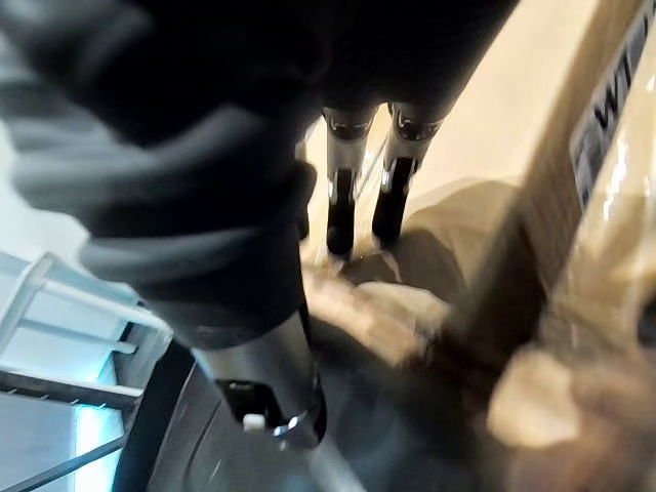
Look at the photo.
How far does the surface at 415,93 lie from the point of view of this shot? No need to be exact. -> The depth is 71 mm.
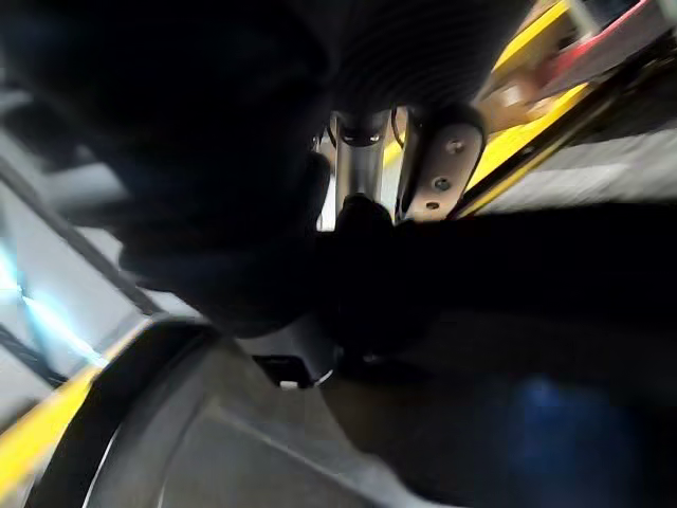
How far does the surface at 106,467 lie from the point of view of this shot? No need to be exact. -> The depth is 132 mm.
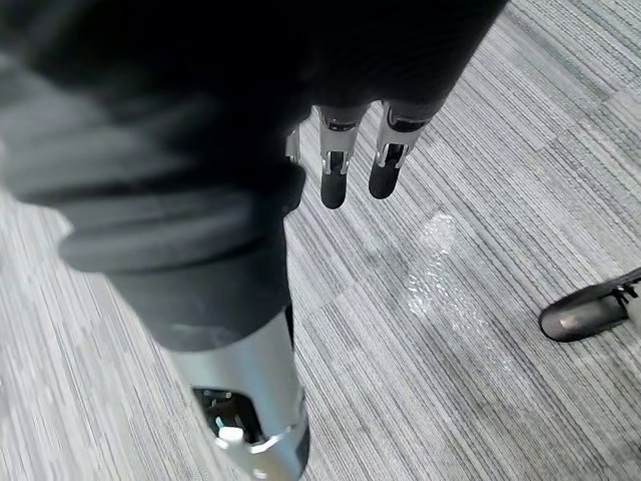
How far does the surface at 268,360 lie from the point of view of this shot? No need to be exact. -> The depth is 73 mm.
